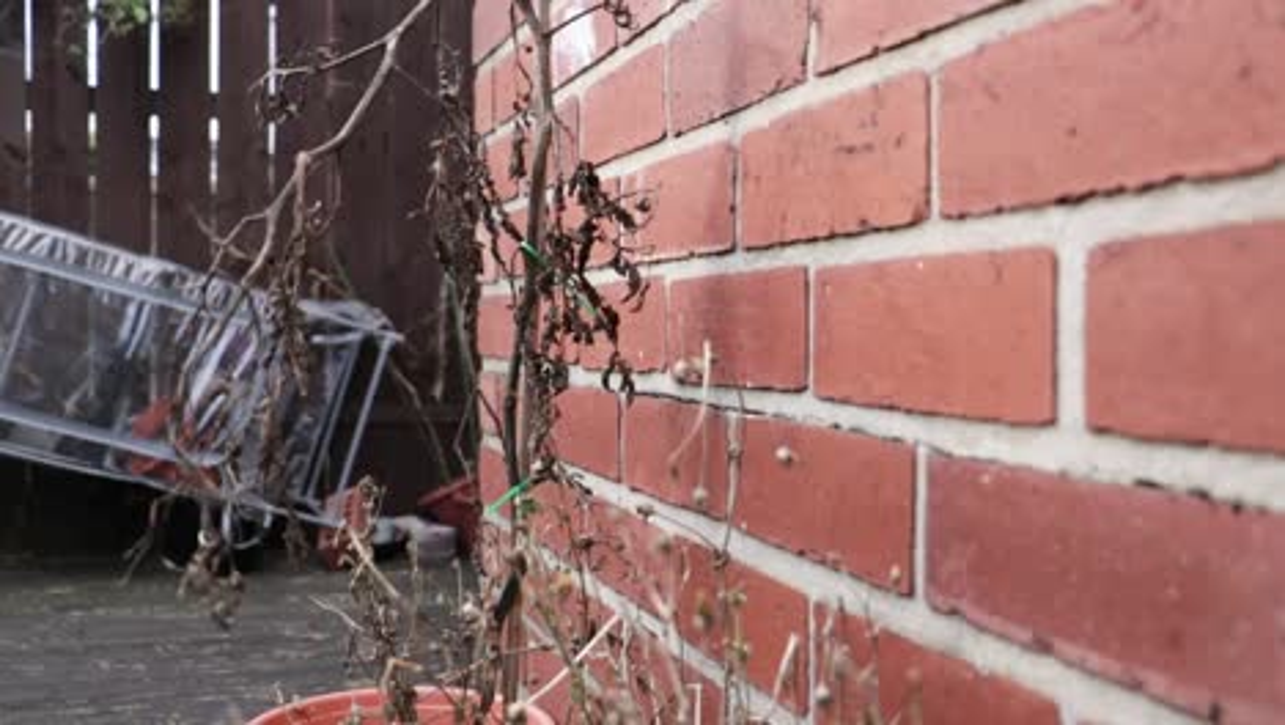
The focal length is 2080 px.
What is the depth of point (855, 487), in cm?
91.6
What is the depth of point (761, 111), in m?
0.975
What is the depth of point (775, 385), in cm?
96.4
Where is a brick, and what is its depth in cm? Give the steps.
Location: (940, 336)
Endpoints: (819, 333), (1052, 336)
Size in pixels = √((1052 - 819)² + (336 - 333)²) = 233 px
Real size ≈ 9.8 cm
Distance from the camera = focal length × real size / size in pixels = 2080 × 9.8 / 233 = 87.5 cm
